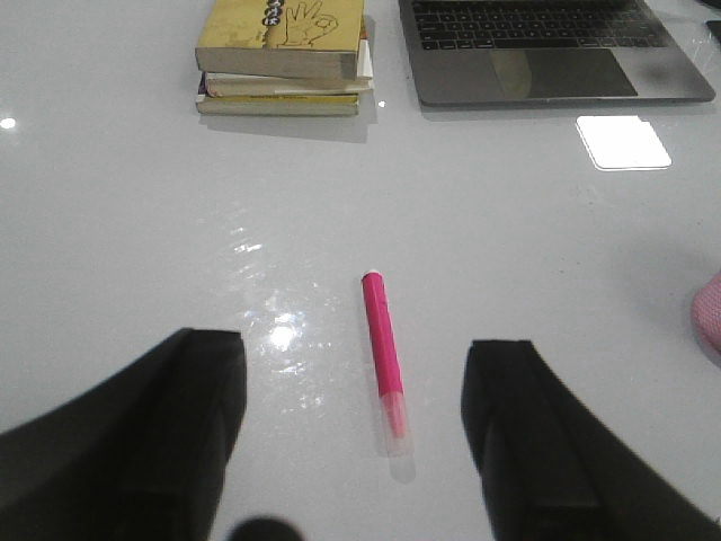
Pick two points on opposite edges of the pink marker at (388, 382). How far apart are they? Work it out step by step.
Real span ≈ 12.8 cm
Opposite edges: (370, 271), (401, 454)
Span in pixels = sqrt((401 - 370)^2 + (454 - 271)^2) = 186 px
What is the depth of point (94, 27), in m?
0.618
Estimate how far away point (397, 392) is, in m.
0.348
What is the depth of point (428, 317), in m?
0.396
